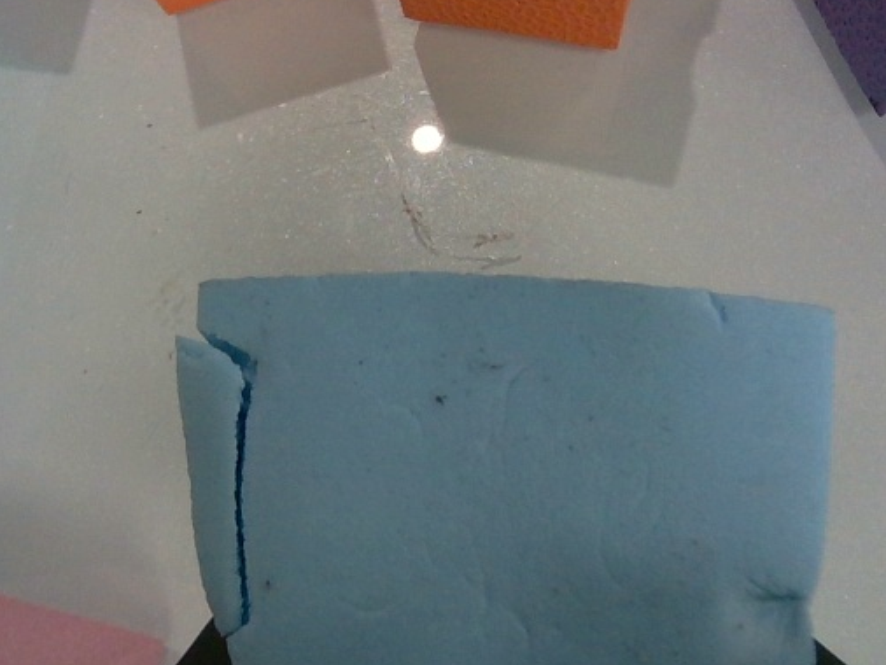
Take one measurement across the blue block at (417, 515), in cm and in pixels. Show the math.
True span ≈ 5.7 cm
Edge pixels: (193, 515), (825, 515)
Apparent span = 825 - 193 = 632 px
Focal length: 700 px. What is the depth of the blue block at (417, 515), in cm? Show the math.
Distance from the camera = focal length · true span / apparent span = 700 · 5.7 / 632 = 6.3 cm
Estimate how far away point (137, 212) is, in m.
0.209
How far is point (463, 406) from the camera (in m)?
0.062
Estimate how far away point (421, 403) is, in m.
0.063
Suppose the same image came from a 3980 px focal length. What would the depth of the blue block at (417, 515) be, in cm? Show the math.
Distance from the camera = focal length · true span / apparent span = 3980 · 5.7 / 632 = 35.9 cm
